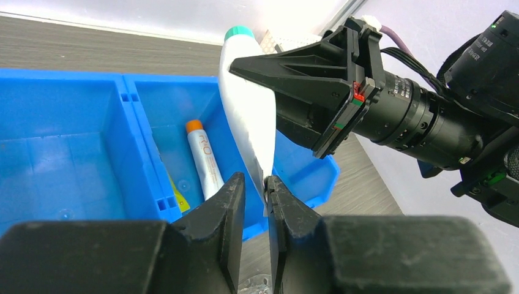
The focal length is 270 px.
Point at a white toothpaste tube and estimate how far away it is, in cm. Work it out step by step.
Location: (210, 176)
Edges: (194, 161), (214, 156)
Size in pixels = √((214 − 194)² + (161 − 156)²) = 21 px
Real size ≈ 3.2 cm
Depth = focal length × real size ÷ size in pixels = 270 × 3.2 ÷ 21 = 41.1 cm
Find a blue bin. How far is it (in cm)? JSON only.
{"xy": [174, 100], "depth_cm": 39.1}
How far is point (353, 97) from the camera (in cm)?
17.4
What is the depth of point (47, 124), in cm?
32.2
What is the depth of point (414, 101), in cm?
20.3
